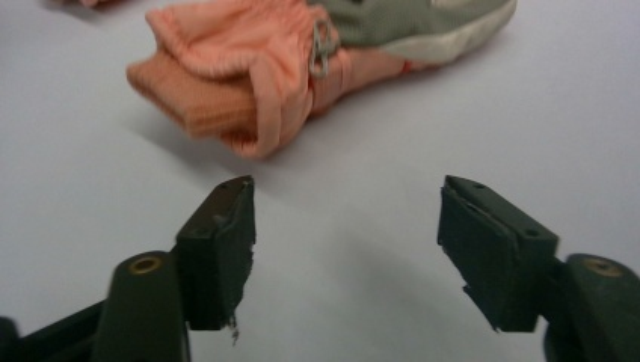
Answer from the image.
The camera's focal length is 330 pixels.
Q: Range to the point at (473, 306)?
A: 14.1 centimeters
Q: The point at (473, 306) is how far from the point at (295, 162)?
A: 10.7 centimeters
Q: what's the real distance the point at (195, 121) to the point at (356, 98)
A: 9.8 centimeters
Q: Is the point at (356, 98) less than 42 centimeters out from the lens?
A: yes
